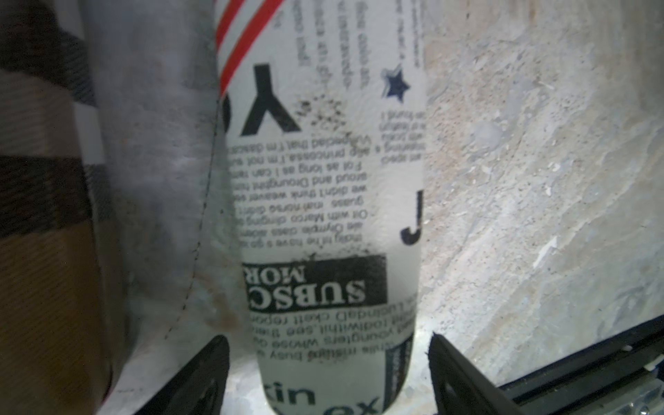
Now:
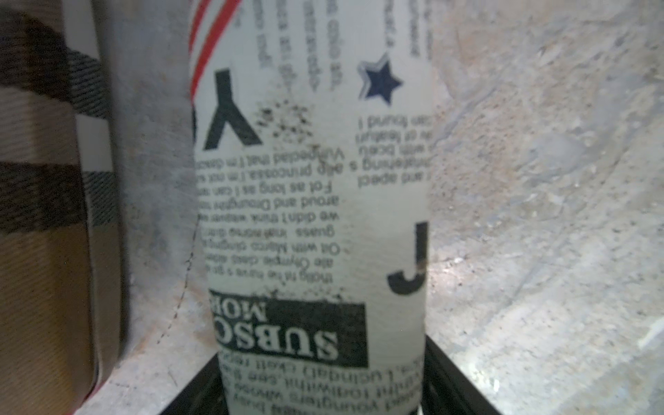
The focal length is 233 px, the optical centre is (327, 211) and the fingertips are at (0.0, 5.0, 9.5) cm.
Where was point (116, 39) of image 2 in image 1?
[95, 18]
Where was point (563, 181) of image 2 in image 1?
[490, 156]
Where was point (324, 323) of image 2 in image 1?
[354, 274]
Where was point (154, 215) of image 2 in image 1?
[154, 208]
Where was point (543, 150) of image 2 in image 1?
[478, 134]
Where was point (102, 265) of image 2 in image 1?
[107, 264]
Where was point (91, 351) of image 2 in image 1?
[104, 357]
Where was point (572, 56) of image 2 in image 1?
[493, 65]
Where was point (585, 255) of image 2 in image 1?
[504, 208]
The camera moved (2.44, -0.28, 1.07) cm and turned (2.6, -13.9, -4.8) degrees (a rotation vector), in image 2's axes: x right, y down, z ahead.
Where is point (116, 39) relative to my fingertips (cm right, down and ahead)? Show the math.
Match in image 1: (95, 18)
Lens distortion: small
With the camera's turn undone = (95, 18) rotated by (-2.6, 13.9, 4.8) degrees = (204, 52)
Disparity in x = 204 - 116 = 88 px
Pixels from centre = 204 - 327 = -123 px
Depth = (focal length * move right - pixels from centre * move ahead) / disparity = (233 * 2.44 - (-123) * 1.07) / 88 = (568.52 - (-131.61)) / 88 = 700.13 / 88 = 8.0 cm
Right of the camera: about -7.2 cm
Down from the camera: about -5.6 cm
Offset = (right, down, depth) - fingertips = (-7.2, -5.6, 8.0) - (0.0, 5.0, 9.5) = (-7.2, -10.6, -1.5) cm
Between the fingers? no
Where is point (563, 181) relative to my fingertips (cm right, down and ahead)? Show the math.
Match in image 1: (490, 156)
Lens distortion: small
With the camera's turn undone = (490, 156) rotated by (-2.6, 13.9, 4.8) degrees = (596, 175)
Disparity in x = 596 - 563 = 33 px
Pixels from centre = 596 - 327 = 269 px
Depth = (focal length * move right - pixels from centre * move ahead) / disparity = (233 * 2.44 - 269 * 1.07) / 33 = (568.52 - 287.83) / 33 = 280.69 / 33 = 8.5 cm
Right of the camera = (x - centre x) * depth / focal length = (563 - 327) * 8.5 / 233 = 8.6 cm
Down from the camera = (y - centre y) * depth / focal length = (181 - 211) * 8.5 / 233 = -1.1 cm
Offset = (right, down, depth) - fingertips = (8.6, -1.1, 8.5) - (0.0, 5.0, 9.5) = (8.6, -6.1, -1.0) cm
Between the fingers? no
